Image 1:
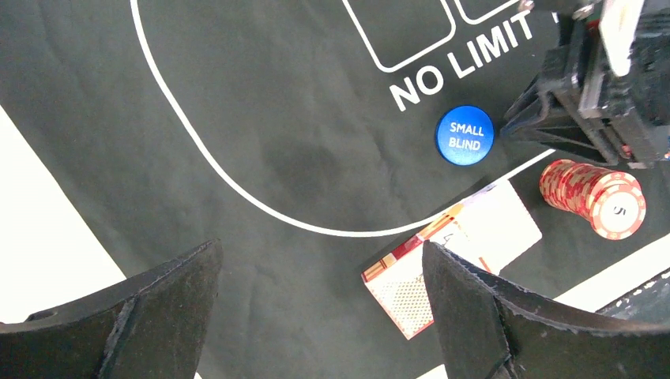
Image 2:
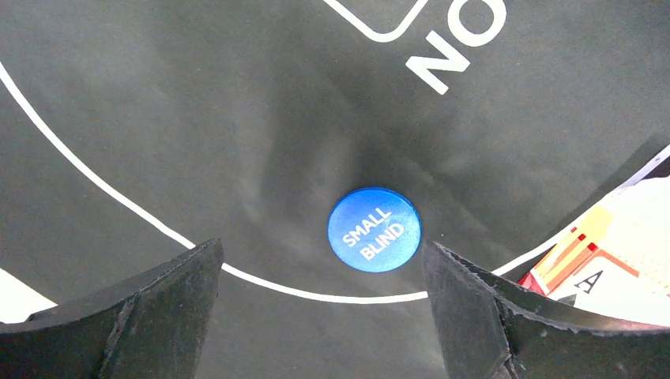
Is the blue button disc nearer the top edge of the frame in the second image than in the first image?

no

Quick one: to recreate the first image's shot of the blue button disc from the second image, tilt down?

yes

